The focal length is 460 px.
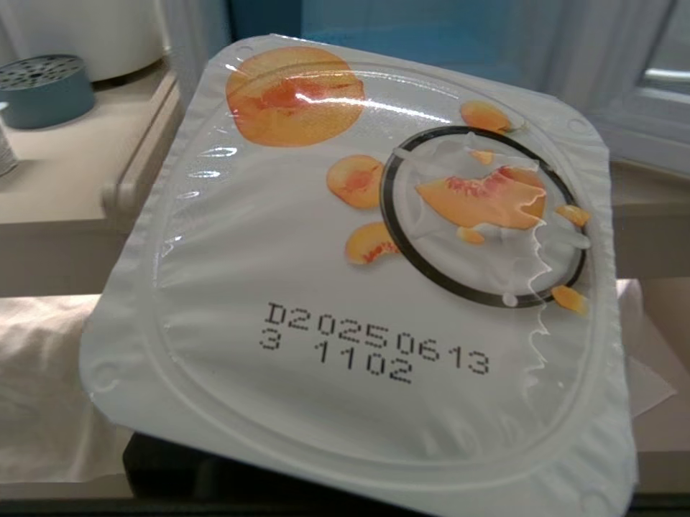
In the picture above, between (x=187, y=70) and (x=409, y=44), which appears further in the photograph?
(x=409, y=44)

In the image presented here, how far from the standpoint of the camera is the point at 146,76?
2.170 feet

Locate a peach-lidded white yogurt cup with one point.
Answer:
(358, 281)

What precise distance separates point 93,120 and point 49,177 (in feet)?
0.441

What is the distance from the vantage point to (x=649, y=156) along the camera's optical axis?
43.2 centimetres

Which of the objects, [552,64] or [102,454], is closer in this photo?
[552,64]

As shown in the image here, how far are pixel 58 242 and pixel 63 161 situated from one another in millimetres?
117

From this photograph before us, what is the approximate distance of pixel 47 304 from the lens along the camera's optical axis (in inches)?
28.08

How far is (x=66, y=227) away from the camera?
0.407 meters

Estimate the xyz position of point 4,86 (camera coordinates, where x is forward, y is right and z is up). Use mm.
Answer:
(526, -406, 206)

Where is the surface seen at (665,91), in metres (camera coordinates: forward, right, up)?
(0.417, 0.265, 0.139)

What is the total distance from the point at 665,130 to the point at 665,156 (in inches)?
0.87

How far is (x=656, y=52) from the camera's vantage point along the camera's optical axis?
0.405 meters

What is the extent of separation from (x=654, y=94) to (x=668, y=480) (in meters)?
0.748

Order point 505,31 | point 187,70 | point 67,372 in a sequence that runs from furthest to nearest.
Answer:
point 67,372
point 505,31
point 187,70

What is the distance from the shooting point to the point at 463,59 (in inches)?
21.07

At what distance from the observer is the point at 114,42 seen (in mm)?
610

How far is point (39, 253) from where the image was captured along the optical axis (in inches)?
16.78
